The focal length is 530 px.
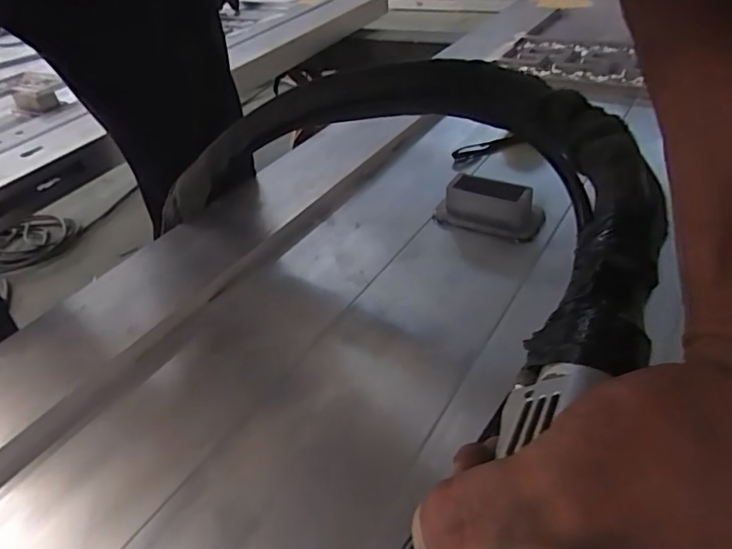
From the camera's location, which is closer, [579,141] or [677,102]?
[677,102]

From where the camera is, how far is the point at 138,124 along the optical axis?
1.882 feet

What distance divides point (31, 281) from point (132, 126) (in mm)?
854

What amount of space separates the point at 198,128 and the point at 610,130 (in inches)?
16.62

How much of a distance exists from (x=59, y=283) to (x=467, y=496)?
4.344 feet

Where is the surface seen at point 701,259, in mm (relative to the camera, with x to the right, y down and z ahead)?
(115, -5, 181)

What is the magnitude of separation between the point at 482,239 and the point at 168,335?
0.282 metres

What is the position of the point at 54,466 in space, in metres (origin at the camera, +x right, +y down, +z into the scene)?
(-0.203, 0.125, 0.345)

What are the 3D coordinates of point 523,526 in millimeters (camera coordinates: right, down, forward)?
(39, 62, 130)

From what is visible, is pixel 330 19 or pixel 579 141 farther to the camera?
pixel 330 19

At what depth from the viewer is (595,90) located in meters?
0.720

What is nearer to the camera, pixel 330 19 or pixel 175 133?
pixel 175 133

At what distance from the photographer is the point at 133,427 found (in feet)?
1.184

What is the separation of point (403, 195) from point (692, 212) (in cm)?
37.4

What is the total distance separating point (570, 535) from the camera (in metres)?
0.126

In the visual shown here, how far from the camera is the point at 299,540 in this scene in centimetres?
29.9

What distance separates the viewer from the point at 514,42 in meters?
0.825

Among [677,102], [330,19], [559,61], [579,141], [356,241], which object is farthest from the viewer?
[330,19]

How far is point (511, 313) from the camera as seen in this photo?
1.315 feet

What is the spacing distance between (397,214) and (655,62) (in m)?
0.314

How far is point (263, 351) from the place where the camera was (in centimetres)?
41.5

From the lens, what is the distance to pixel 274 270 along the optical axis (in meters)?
0.478

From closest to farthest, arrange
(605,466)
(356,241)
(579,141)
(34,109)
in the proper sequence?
(605,466) → (579,141) → (356,241) → (34,109)
